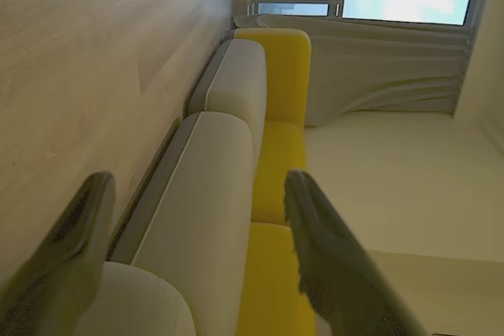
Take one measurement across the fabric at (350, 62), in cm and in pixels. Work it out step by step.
Physical size ≈ 79.9 cm
Opposite edges: (347, 112), (353, 23)
Size in pixels = √((353 − 347)² + (112 − 23)²) = 89 px
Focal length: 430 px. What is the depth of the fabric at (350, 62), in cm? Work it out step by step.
Distance = focal length × physical size / size in pixels = 430 × 79.9 / 89 = 386.0 cm
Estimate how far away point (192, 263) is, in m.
1.124
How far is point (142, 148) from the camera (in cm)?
151.5
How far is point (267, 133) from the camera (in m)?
3.023
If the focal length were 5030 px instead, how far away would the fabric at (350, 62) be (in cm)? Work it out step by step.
Distance = focal length × physical size / size in pixels = 5030 × 79.9 / 89 = 4515.7 cm
